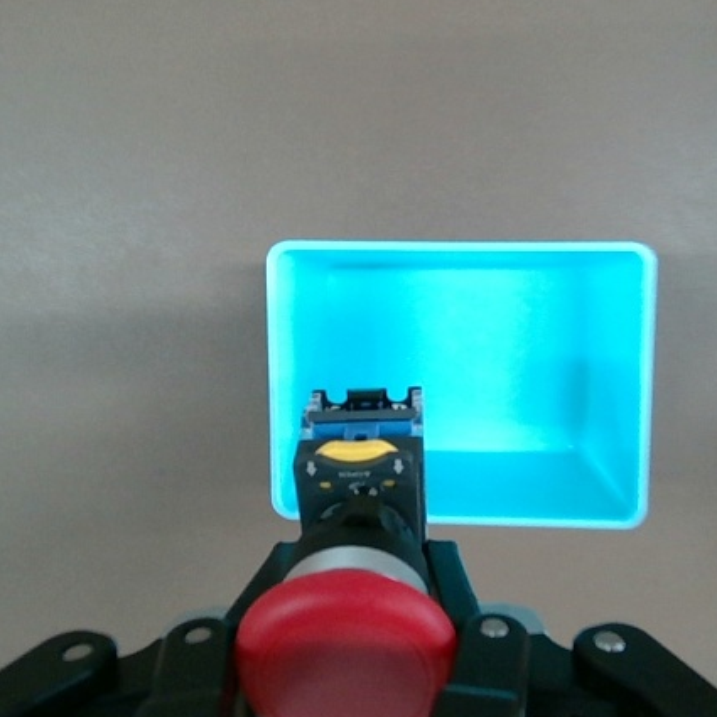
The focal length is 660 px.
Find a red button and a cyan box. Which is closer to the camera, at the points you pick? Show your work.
Red button: at (346, 646), depth ~ 9.9 cm
Cyan box: at (461, 501), depth ~ 26.3 cm
Depths: 9.9 < 26.3
Answer: red button
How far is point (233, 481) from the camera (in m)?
0.325
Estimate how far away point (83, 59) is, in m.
0.308
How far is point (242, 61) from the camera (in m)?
0.303
